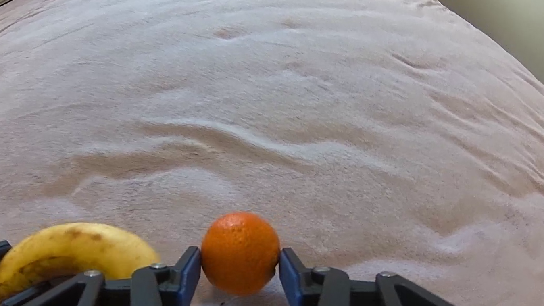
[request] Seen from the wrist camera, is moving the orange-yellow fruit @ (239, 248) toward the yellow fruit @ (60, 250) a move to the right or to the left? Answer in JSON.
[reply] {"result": "left"}
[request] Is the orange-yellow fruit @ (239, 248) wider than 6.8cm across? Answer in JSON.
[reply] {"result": false}
